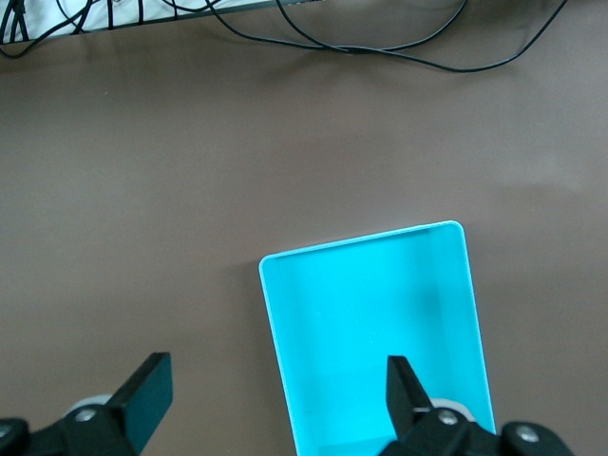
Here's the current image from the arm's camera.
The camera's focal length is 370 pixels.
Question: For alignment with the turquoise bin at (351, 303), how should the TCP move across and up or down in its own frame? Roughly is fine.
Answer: right 0.08 m, down 0.09 m

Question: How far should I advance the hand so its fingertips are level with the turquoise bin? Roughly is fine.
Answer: around 0.35 m

